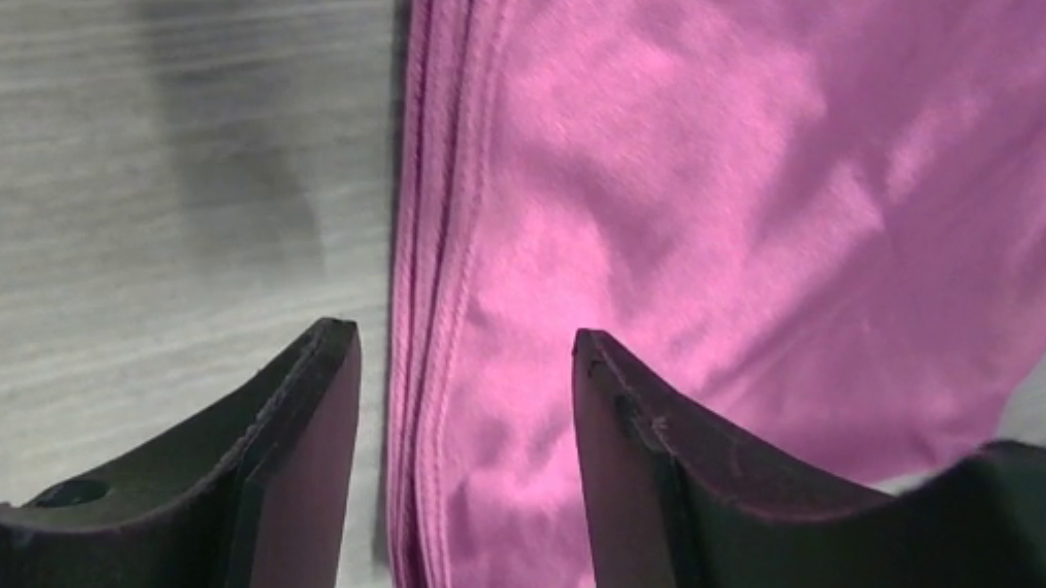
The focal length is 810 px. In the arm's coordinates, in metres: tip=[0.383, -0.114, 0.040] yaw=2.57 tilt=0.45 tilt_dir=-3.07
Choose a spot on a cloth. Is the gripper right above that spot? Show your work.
Cloth: at (774, 69)
Spot straight below the gripper: (418, 255)
Error right in the picture ≈ 0.083 m
Error up in the picture ≈ 0.028 m
Picture right, in the arm's axes = (cos(yaw), sin(yaw)) = (cos(2.57), sin(2.57)) = (-0.841, 0.541)
Picture up, in the arm's axes = (-sin(yaw), cos(yaw)) = (-0.541, -0.841)
Move = error right × picture right + error up × picture up = 0.083 × (-0.841, 0.541) + 0.028 × (-0.541, -0.841) = (-0.085, 0.021) m
Target = tip + move = (0.383, -0.114) + (-0.085, 0.021) = (0.298, -0.093) m
Distance to move = √((-0.085)² + 0.021²) = 0.088 m
Lined up (within 0.02 m)? 0.088 ≥ 0.02, so no
